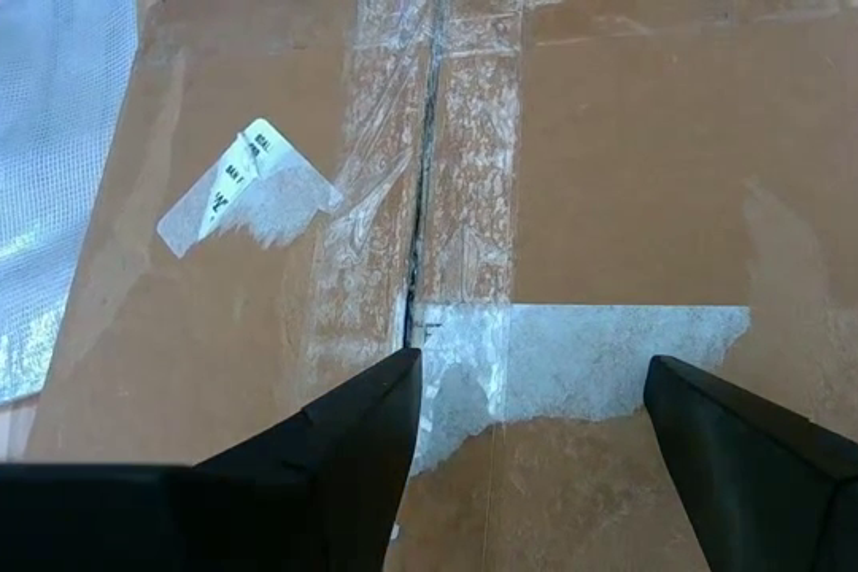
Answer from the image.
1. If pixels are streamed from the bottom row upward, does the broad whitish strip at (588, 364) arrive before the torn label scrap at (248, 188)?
yes
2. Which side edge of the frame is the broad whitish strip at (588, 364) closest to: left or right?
right
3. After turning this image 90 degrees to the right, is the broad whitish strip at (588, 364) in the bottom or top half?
bottom
